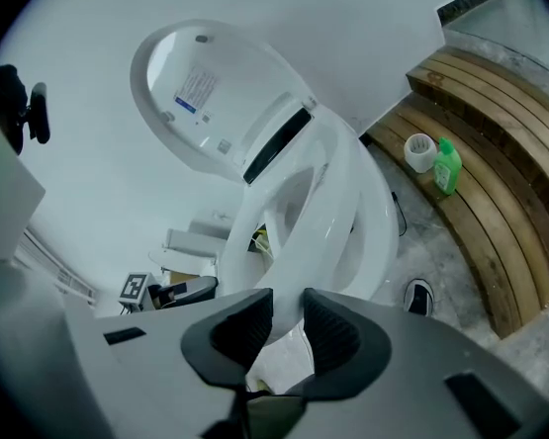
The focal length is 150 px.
Operator: depth of pixel (x=236, y=91)
a) 635 millimetres
b) 349 millimetres
Robot: b
Operator: Of pixel (x=174, y=132) and pixel (x=211, y=267), which lies nearer to the camera?
a) pixel (x=211, y=267)
b) pixel (x=174, y=132)
Robot: b
Operator: Depth estimate for pixel (x=176, y=145), please.
a) 710 millimetres
b) 446 millimetres
c) 1129 millimetres
d) 1795 millimetres
Robot: b
